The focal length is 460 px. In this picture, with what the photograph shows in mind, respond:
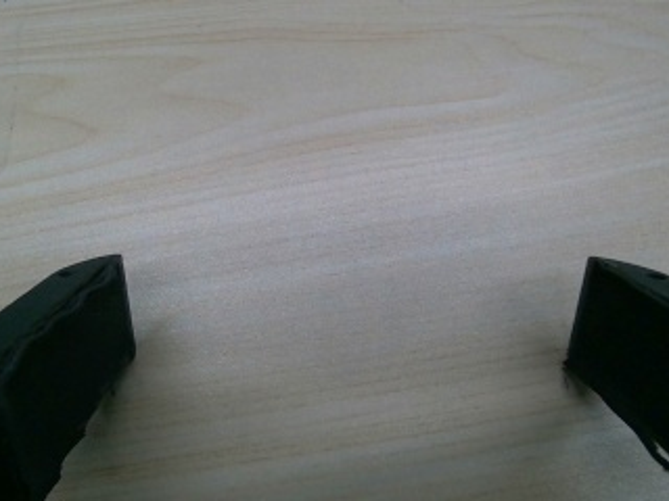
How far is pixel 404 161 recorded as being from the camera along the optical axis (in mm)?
140

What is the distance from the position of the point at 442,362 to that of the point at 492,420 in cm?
1.7

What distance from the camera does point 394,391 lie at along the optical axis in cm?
10.9

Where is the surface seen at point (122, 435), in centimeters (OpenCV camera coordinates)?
(-4.8, 4.2, 9.9)

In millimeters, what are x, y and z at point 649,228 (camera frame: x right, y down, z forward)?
(90, -6, 134)

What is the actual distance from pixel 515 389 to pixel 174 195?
0.337 feet

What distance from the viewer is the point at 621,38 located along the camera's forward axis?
16.9 cm

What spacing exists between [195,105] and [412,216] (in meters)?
0.078

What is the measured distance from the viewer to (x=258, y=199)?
0.424 feet

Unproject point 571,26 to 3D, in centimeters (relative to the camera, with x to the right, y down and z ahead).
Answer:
(8.8, -8.3, 17.2)

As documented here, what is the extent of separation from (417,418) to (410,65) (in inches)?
4.56

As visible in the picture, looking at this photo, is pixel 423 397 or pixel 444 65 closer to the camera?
pixel 423 397

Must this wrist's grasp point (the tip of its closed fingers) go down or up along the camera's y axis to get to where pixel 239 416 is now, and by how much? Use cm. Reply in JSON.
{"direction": "down", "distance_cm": 3.1}

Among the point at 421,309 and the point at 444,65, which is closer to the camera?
the point at 421,309

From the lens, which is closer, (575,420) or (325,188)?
(575,420)

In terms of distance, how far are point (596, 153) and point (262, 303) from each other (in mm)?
113

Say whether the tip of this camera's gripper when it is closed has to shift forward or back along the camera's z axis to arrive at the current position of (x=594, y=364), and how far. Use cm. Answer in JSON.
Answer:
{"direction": "back", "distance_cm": 2.9}

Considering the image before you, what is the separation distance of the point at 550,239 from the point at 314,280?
0.067 meters

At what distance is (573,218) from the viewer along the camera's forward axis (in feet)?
0.435

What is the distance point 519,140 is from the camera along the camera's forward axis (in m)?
0.145

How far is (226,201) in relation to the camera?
128mm

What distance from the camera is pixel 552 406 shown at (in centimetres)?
10.9

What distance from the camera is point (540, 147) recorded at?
14.5cm

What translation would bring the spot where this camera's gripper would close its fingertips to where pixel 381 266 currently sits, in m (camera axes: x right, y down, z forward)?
(0.009, -0.003, 0.010)

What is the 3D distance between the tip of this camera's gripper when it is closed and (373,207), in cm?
2.8
